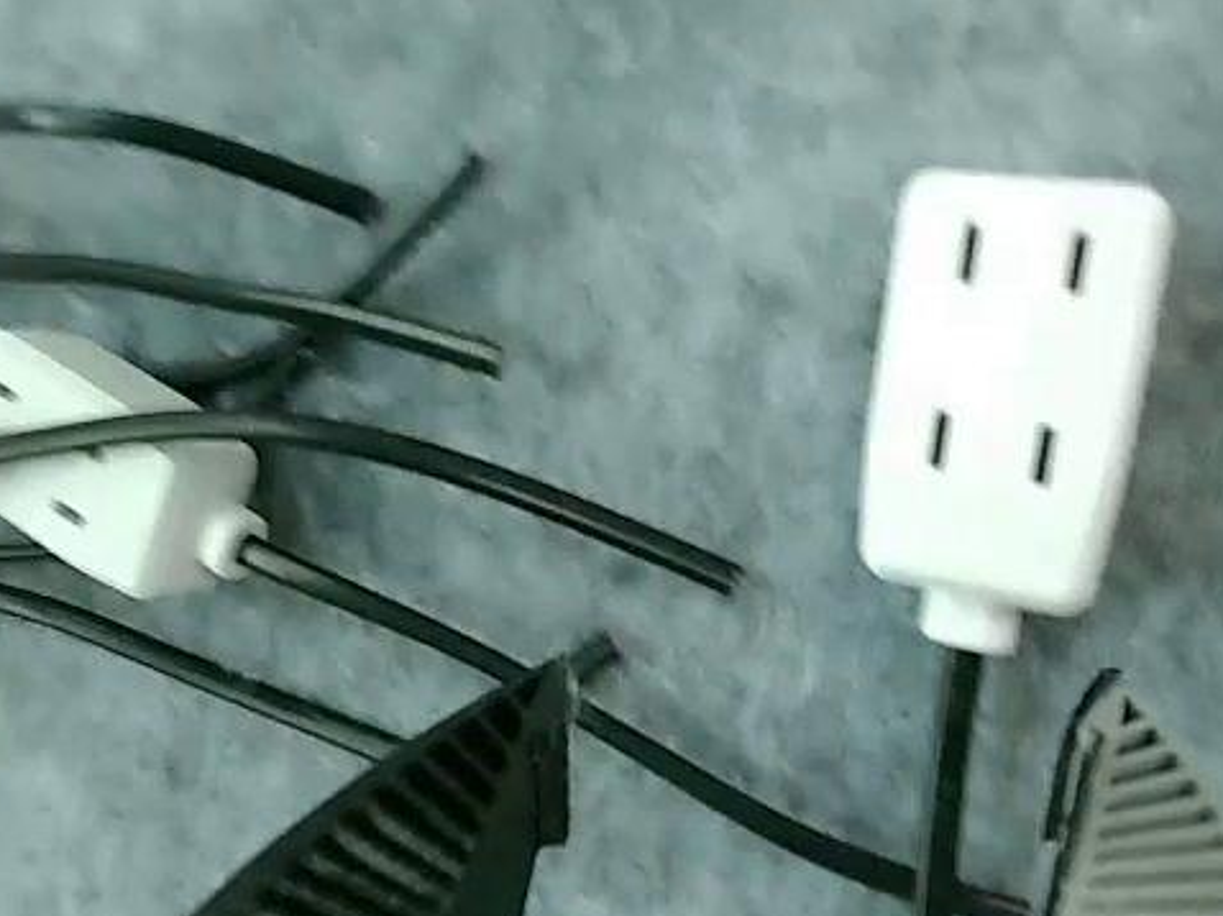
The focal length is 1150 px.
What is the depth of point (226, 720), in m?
0.208
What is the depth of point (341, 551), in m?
0.196
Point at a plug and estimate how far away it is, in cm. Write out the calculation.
Position in the image: (1024, 282)
Endpoints: (965, 647), (1042, 180)
Size in the image = sqrt((1042 - 965)^2 + (647 - 180)^2) = 473 px
True size ≈ 5.7 cm
Distance from the camera = focal length * true size / size in the image = 1150 * 5.7 / 473 = 13.9 cm
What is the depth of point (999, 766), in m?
0.156
